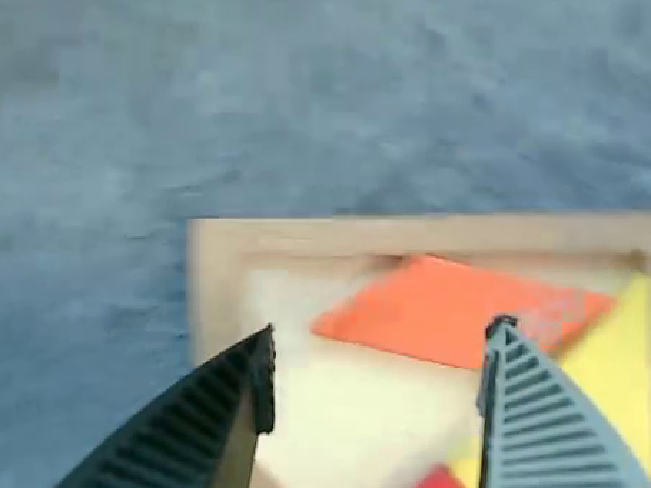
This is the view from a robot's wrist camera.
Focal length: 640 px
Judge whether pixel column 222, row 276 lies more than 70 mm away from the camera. yep
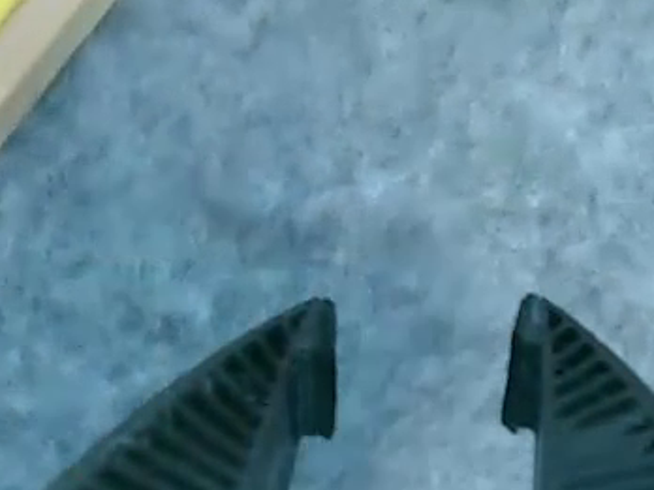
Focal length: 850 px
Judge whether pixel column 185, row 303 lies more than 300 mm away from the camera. nope
